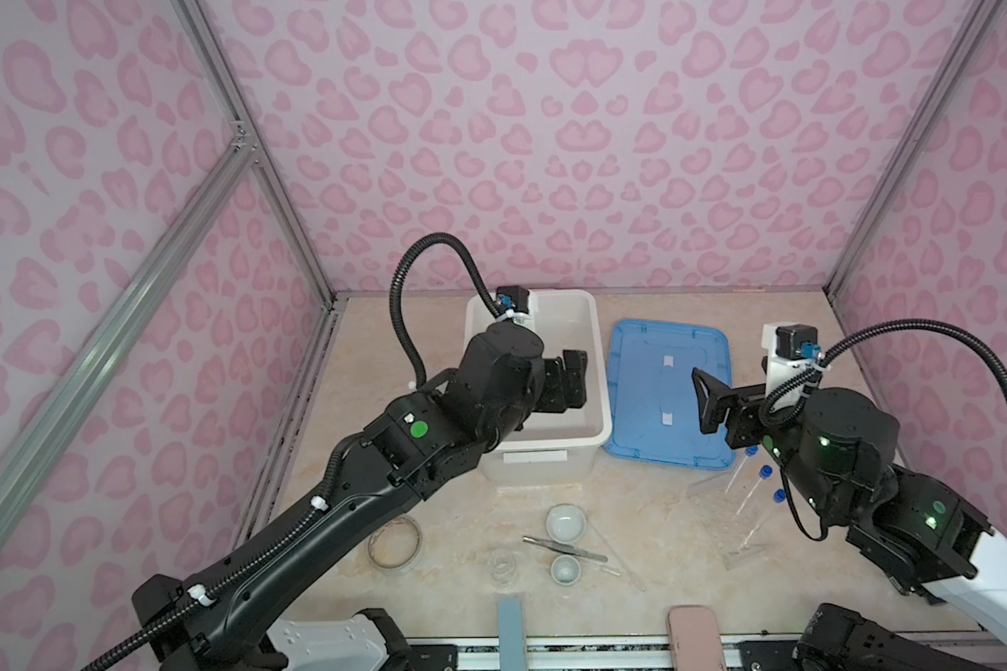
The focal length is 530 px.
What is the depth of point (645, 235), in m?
1.150
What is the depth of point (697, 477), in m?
0.938
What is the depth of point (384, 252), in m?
1.171
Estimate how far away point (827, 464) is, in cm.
46.4
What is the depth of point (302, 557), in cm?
41.0
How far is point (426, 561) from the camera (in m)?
0.854
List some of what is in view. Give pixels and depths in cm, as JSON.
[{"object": "metal tweezers", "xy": [561, 547], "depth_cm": 85.8}, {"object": "small white ceramic dish", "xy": [565, 569], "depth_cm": 83.2}, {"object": "glass stirring rod", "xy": [600, 533], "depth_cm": 88.0}]
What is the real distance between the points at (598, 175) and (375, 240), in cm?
49.9
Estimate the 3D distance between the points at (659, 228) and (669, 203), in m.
0.065
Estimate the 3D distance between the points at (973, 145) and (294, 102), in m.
1.137
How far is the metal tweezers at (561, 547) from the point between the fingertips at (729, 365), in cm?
41.9
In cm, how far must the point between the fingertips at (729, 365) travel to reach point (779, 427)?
12.6
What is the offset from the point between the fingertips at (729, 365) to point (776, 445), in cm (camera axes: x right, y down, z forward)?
1.0, 7.5, -11.5
